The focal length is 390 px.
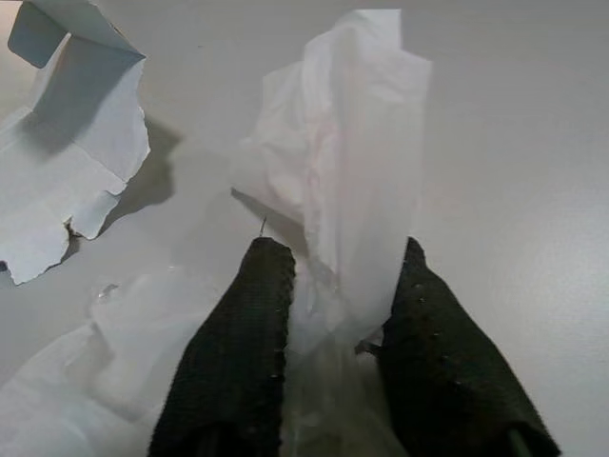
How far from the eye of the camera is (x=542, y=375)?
8.3 cm

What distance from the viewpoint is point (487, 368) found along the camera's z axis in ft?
0.19

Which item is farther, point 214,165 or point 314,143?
point 214,165

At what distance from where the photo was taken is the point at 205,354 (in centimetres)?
6.2

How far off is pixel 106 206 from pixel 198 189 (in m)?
0.03

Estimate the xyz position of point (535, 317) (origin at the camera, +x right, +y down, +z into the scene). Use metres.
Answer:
(0.054, 0.022, 0.090)

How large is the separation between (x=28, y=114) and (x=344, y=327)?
18.5 centimetres

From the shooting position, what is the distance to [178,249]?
0.12 metres

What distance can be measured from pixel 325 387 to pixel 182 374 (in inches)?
1.16

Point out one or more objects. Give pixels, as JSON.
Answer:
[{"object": "white tissue", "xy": [346, 162]}]

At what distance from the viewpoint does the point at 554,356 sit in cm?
8.5

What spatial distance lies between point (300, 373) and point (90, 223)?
3.77 inches

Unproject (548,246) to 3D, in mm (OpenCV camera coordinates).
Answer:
(63, 6, 99)

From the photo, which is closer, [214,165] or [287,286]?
[287,286]

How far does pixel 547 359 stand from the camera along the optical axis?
0.09 m

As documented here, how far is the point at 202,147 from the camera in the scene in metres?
0.14

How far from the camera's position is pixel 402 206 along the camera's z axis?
68 millimetres
